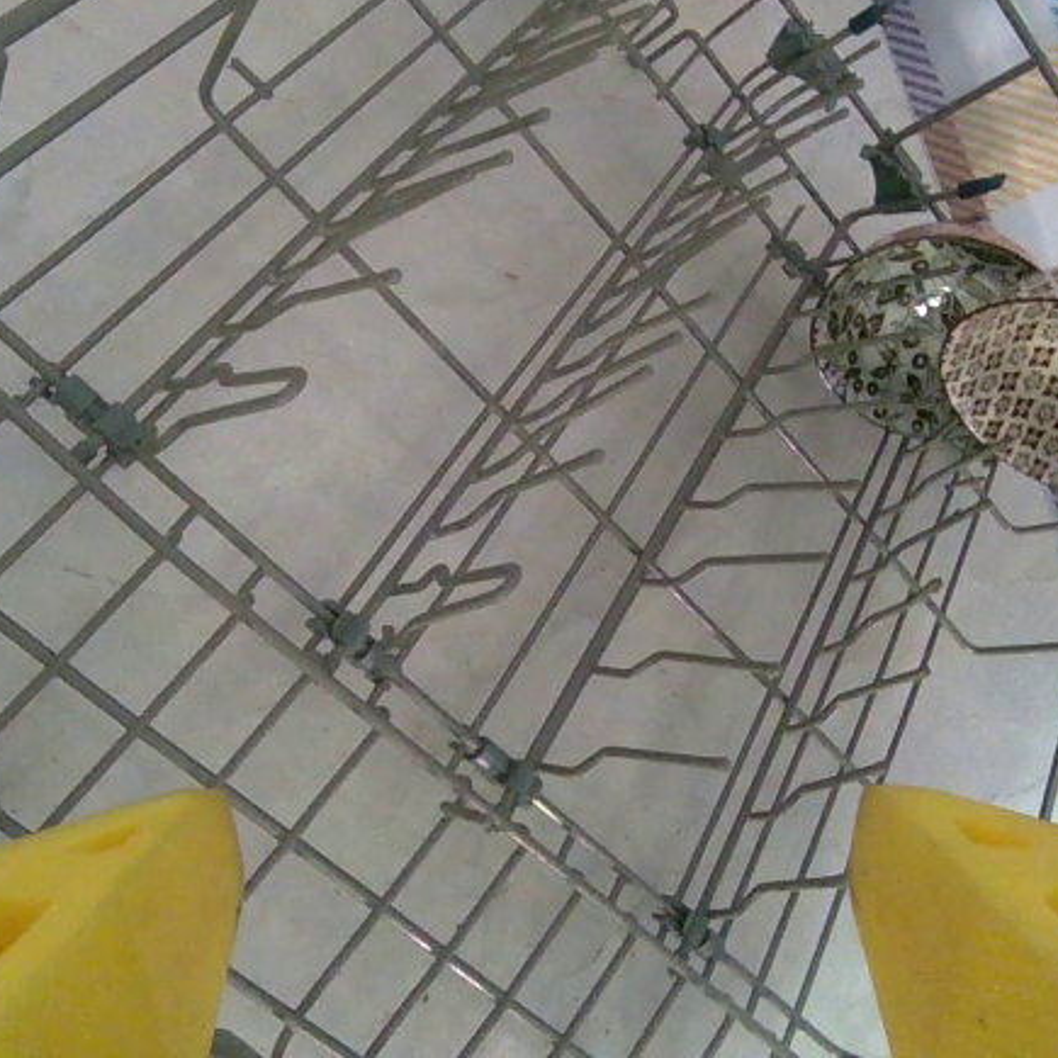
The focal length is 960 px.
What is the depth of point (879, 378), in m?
0.465
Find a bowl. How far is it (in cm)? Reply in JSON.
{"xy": [884, 317], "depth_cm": 45.2}
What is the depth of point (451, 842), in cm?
36.5
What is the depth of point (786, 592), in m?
0.474
